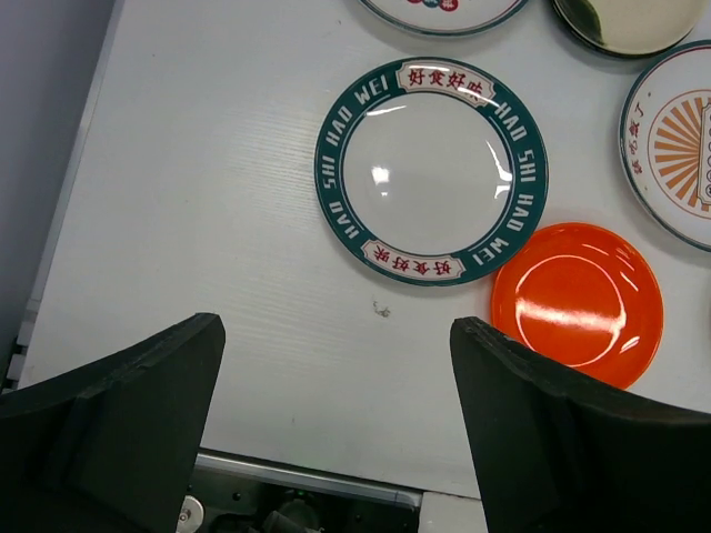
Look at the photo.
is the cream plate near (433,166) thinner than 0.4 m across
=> yes
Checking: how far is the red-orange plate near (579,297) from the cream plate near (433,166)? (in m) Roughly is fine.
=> 0.17 m
